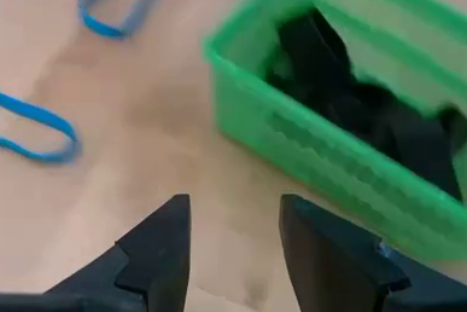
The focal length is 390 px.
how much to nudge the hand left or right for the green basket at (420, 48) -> 10.9 cm right
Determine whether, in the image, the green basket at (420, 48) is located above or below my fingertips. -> above
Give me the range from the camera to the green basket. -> 21.0 cm
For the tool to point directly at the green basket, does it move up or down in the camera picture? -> up
